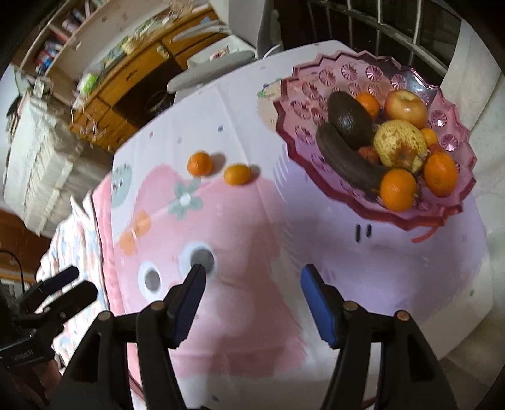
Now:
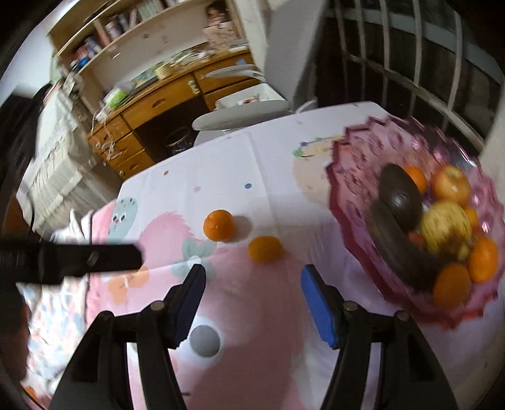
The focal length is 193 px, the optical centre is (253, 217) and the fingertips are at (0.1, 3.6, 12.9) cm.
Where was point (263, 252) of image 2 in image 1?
[235, 176]
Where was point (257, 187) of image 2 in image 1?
[228, 127]
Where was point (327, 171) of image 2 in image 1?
[274, 104]
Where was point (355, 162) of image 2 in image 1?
[305, 94]
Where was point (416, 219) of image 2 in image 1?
[366, 136]
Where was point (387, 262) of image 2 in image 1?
[336, 171]
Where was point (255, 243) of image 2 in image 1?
[228, 170]
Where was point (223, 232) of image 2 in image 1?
[203, 169]
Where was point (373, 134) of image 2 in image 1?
[324, 69]
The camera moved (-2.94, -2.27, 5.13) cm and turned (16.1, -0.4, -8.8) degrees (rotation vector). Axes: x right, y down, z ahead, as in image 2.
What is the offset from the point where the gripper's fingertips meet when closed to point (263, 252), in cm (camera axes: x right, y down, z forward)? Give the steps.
In image 1: (235, 176)
Lens distortion: small
Without the rotation = (235, 176) rotated by (-16.1, 0.4, 8.8) degrees = (239, 229)
Disparity in x = 239 - 263 = -24 px
Pixels from centre = 239 - 253 = -14 px
Depth = (focal length * move right - pixels from centre * move ahead) / disparity = (193 * (-2.94) - (-14) * 5.13) / (-24) = (-567.42 - (-71.82)) / (-24) = -495.6 / (-24) = 20.7 cm
Right of the camera: about 1.1 cm
Down from the camera: about 3.9 cm
Offset = (right, down, depth) - fingertips = (1.1, 3.9, 20.7) - (0.1, 3.6, 12.9) = (1.0, 0.3, 7.8) cm
Would the fingertips close on that exact spot? no
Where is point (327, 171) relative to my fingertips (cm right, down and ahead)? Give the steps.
In image 1: (274, 104)
Lens distortion: significant, but it mostly cancels in the depth
Without the rotation = (274, 104) rotated by (-16.1, 0.4, 8.8) degrees = (284, 172)
Disparity in x = 284 - 327 = -43 px
Pixels from centre = 284 - 253 = 31 px
Depth = (focal length * move right - pixels from centre * move ahead) / disparity = (193 * (-2.94) - 31 * 5.13) / (-43) = (-567.42 - 159.03) / (-43) = -726.45 / (-43) = 16.9 cm
Right of the camera: about 7.0 cm
Down from the camera: about -4.4 cm
Offset = (right, down, depth) - fingertips = (7.0, -4.4, 16.9) - (0.1, 3.6, 12.9) = (6.9, -8.0, 4.0) cm
Would the fingertips close on that exact spot? no
